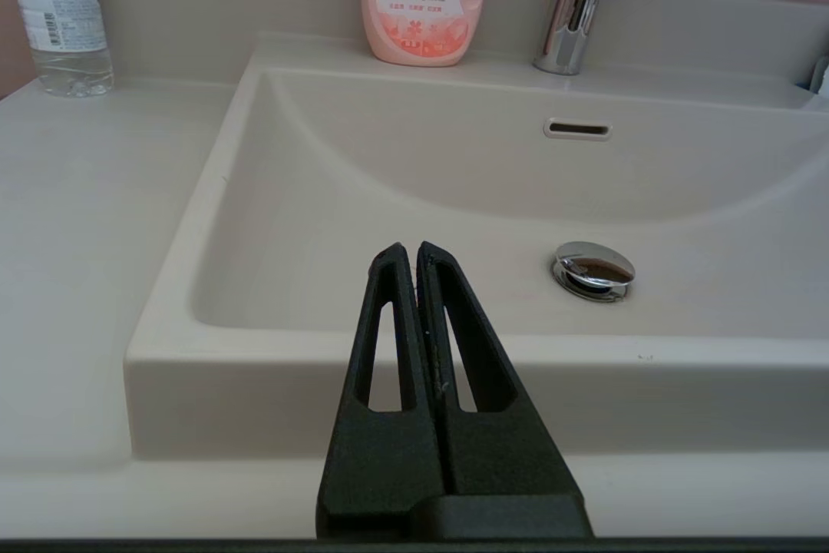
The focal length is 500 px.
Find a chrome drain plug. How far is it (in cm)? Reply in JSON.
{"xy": [593, 269], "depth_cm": 43.2}
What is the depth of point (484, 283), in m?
0.420
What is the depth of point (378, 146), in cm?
46.5
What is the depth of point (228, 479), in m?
0.191
